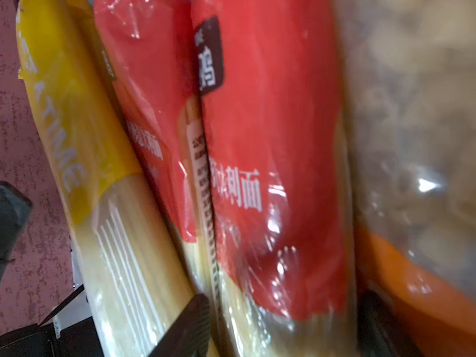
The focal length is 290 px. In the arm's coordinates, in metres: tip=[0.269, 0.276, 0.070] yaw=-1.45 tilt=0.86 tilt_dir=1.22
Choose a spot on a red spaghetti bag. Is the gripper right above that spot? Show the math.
Red spaghetti bag: pixel (263, 19)
Spot straight below the gripper: (277, 311)
Error right in the image ~ 0.006 m, after correcting for the viewing angle (in raw pixels, the point is left of the landing spot)
Error up in the image ~ 0.082 m
Image right, in the arm's axes = (cos(yaw), sin(yaw)) = (cos(-1.45), sin(-1.45)) = (0.121, -0.993)
Image up, in the arm's axes = (-sin(yaw), cos(yaw)) = (0.993, 0.121)
Move = error right * image right + error up * image up = 0.006 * (0.121, -0.993) + 0.082 * (0.993, 0.121) = (0.082, 0.004) m
Goal = tip + move = (0.269, 0.276) + (0.082, 0.004) = (0.351, 0.280) m
Distance to move = sqrt(0.082**2 + 0.004**2) = 0.082 m
Lined up (within 0.02 m)? 0.082 >= 0.02, so no
